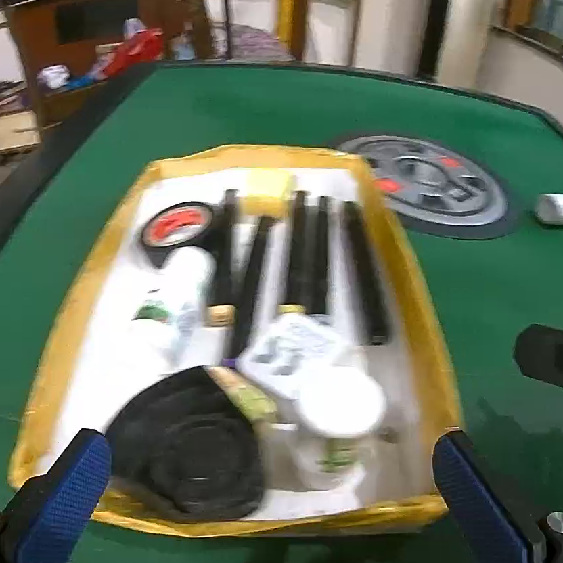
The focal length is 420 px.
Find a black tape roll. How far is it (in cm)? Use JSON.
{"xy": [185, 224], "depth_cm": 28.8}
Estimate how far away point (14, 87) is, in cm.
184.2
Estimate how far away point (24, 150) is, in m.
1.874
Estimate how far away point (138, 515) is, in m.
0.141
